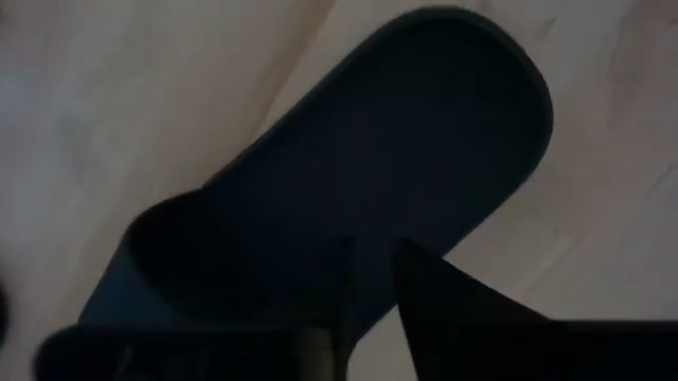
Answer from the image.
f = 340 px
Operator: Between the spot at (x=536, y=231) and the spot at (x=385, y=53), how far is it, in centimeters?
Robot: 9.9 centimeters.
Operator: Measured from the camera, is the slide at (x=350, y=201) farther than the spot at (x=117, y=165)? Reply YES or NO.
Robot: NO.
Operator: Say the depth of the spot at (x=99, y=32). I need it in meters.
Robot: 0.152 meters.
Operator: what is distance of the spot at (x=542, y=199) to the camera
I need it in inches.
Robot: 5.7 inches.
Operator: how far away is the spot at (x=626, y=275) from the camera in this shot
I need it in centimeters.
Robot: 14.7 centimeters.
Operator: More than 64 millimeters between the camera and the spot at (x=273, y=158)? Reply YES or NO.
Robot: YES.
